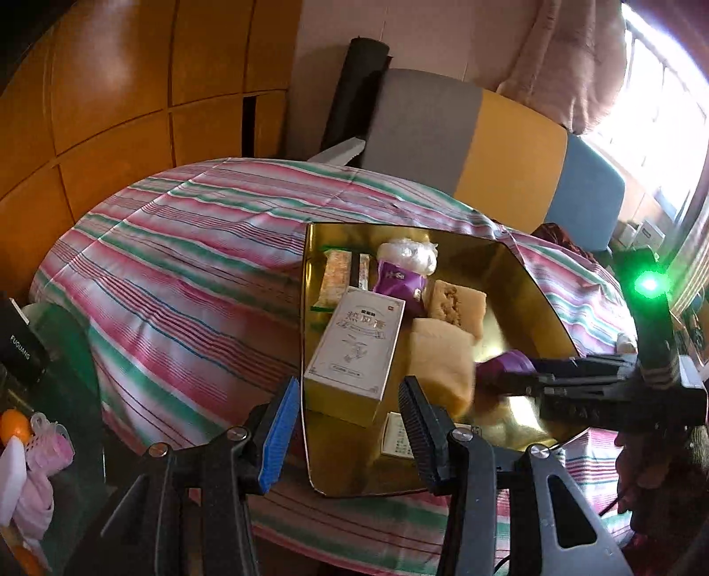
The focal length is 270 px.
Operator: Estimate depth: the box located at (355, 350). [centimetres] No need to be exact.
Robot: 18 centimetres
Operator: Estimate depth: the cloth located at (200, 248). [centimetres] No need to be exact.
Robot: 32 centimetres
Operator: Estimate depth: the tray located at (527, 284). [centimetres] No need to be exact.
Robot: 29 centimetres
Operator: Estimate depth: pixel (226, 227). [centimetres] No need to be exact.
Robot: 35 centimetres
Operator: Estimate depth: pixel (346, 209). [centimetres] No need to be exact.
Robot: 43 centimetres
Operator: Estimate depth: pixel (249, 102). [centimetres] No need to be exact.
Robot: 80 centimetres
